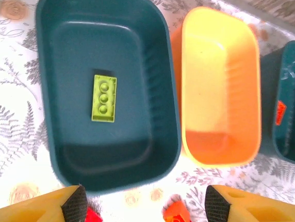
[INFO] the orange tub located at x=217, y=100 left-right offset relative to the gripper: Right by 0.143 m.
[INFO] jaw tips to the orange tub located at x=217, y=100 forward along the approach axis: 0.298 m.
